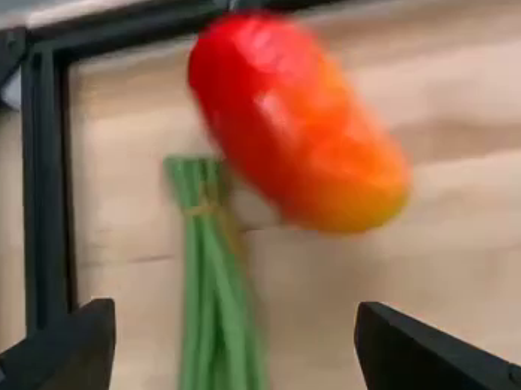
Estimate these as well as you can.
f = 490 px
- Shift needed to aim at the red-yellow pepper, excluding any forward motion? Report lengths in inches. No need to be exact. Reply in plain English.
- 2 inches to the right and 0 inches up, roughly.
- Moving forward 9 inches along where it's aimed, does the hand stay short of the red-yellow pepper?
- No.
